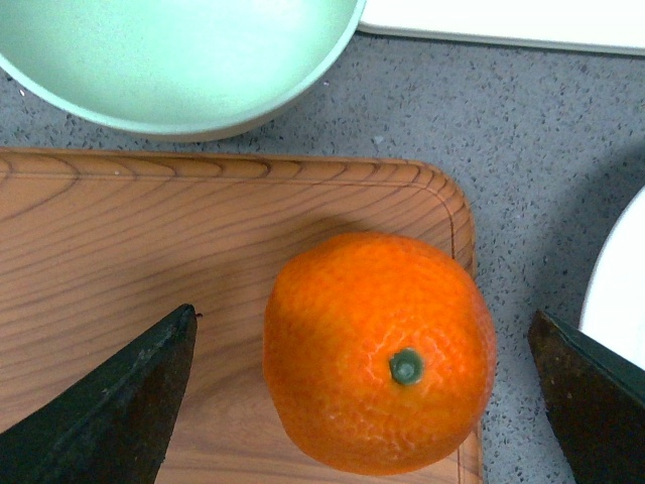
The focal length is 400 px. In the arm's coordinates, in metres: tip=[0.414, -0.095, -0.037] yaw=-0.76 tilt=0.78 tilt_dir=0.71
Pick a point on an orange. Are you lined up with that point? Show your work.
Orange: at (377, 353)
Spot straight below the gripper: (362, 321)
Error right in the image ~ 0.003 m
Error up in the image ~ -0.008 m
Image right, in the arm's axes = (cos(yaw), sin(yaw)) = (cos(-0.76), sin(-0.76)) = (0.725, -0.689)
Image up, in the arm's axes = (-sin(yaw), cos(yaw)) = (0.689, 0.725)
Move = error right * image right + error up * image up = 0.003 * (0.725, -0.689) + (-0.008) * (0.689, 0.725) = (-0.003, -0.008) m
Target = tip + move = (0.414, -0.095) + (-0.003, -0.008) = (0.411, -0.103) m
Distance to move = sqrt((-0.003)**2 + (-0.008)**2) = 0.009 m
Lined up (within 0.02 m)? 0.009 < 0.02, so yes
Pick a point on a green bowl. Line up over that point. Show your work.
Green bowl: at (170, 59)
Spot straight below the gripper: (362, 321)
Error right in the image ~ -0.072 m
Error up in the image ~ 0.112 m
Image right, in the arm's axes = (cos(yaw), sin(yaw)) = (cos(-0.76), sin(-0.76)) = (0.725, -0.689)
Image up, in the arm's axes = (-sin(yaw), cos(yaw)) = (0.689, 0.725)
Move = error right * image right + error up * image up = -0.072 * (0.725, -0.689) + 0.112 * (0.689, 0.725) = (0.025, 0.131) m
Target = tip + move = (0.414, -0.095) + (0.025, 0.131) = (0.439, 0.036) m
Distance to move = sqrt(0.025**2 + 0.131**2) = 0.133 m
Lined up before the move (within 0.02 m)? 0.133 >= 0.02, so no
